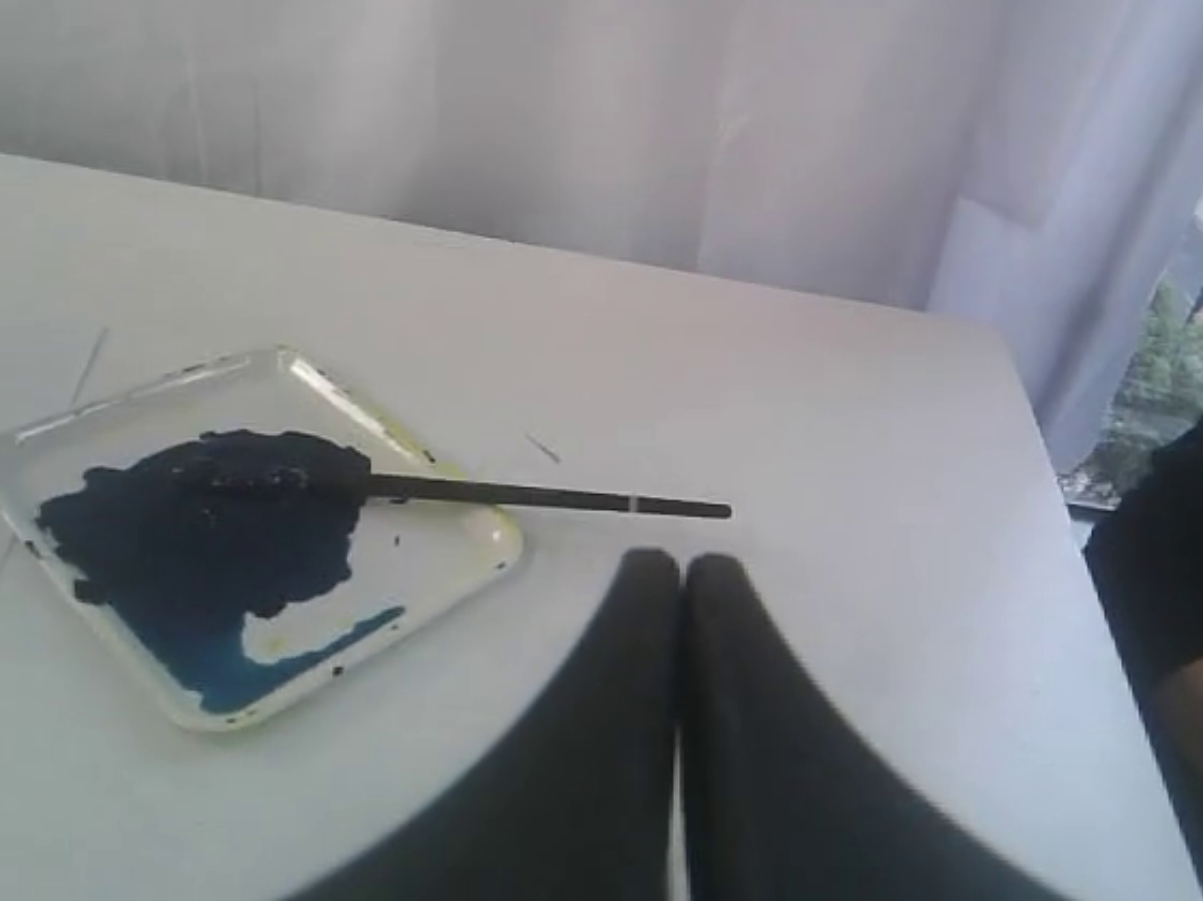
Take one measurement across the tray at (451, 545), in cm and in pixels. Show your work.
True span ≈ 20.3 cm
Edges: (78, 610), (388, 423)
Span in the image = √((388 − 78)² + (610 − 423)²) = 362 px
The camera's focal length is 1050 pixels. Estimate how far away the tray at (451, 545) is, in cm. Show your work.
Depth = focal length × true span ÷ span in the image = 1050 × 20.3 ÷ 362 = 58.9 cm
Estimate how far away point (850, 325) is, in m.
0.890
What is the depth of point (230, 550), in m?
0.571
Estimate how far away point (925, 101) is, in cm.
85.6
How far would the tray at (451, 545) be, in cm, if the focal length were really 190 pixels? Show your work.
Depth = focal length × true span ÷ span in the image = 190 × 20.3 ÷ 362 = 10.7 cm
